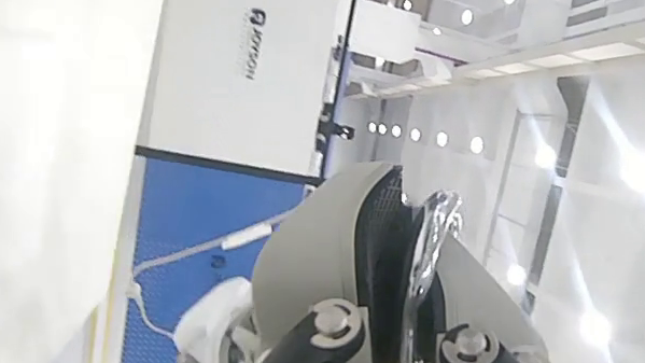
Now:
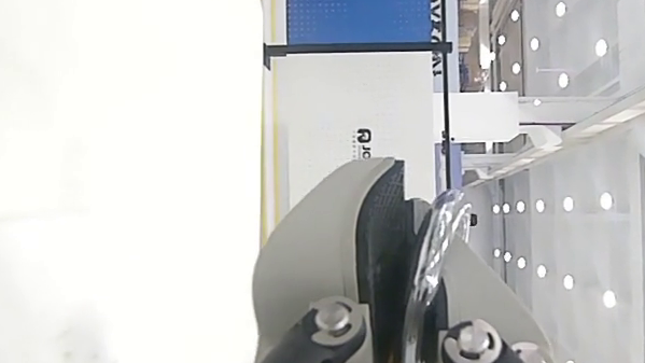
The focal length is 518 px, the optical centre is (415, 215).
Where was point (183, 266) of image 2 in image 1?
[66, 119]
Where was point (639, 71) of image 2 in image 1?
[537, 29]
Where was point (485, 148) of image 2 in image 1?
[375, 63]
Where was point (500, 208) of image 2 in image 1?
[376, 127]
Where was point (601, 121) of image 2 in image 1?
[492, 67]
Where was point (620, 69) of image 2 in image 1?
[522, 22]
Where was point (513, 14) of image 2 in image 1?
out of view
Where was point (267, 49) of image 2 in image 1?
out of view
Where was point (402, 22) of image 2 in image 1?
out of view
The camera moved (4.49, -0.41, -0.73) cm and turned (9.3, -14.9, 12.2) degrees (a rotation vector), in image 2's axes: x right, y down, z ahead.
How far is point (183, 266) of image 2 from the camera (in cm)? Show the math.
Same point in image 1: (66, 119)
Lens distortion: too large to triangulate
Depth ≈ 46.7 cm
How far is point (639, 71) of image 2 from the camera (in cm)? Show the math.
Same point in image 1: (537, 29)
Lens distortion: small
Without the rotation = (537, 29) rotated by (-9.3, 14.9, -12.2) degrees = (644, 71)
Disparity in x = 644 − 639 = 5 px, too small to triangulate
Depth ≈ 686.2 cm
